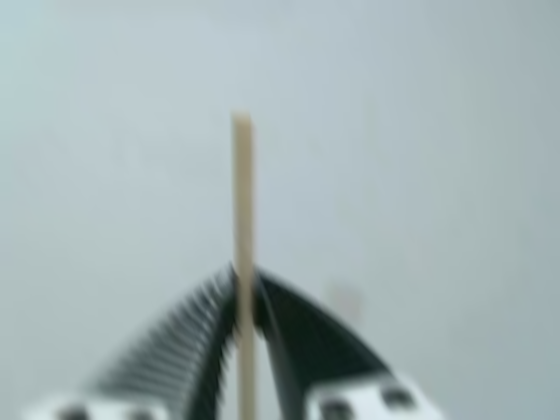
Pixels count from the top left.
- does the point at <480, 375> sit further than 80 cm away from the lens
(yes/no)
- no
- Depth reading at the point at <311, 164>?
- 42.7 cm
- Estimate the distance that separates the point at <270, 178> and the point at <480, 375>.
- 31.9 cm
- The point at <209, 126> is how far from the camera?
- 42.0 cm
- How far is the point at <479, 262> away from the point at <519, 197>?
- 8.7 cm
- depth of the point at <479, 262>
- 44.0 cm
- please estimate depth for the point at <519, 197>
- 44.6 cm
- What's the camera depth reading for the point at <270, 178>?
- 42.2 cm
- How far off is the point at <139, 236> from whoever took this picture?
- 41.0 cm
